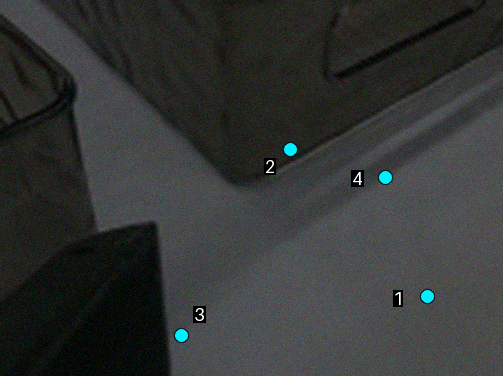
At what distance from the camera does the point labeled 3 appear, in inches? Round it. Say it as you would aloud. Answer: Nine inches
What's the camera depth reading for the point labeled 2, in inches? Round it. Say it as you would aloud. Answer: Ten inches
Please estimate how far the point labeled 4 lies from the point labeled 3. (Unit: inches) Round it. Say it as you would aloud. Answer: Four inches
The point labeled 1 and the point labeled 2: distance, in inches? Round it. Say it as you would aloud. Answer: Three inches
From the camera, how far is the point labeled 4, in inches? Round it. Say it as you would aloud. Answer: Eleven inches
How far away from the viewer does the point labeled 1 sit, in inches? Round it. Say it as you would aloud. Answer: Nine inches
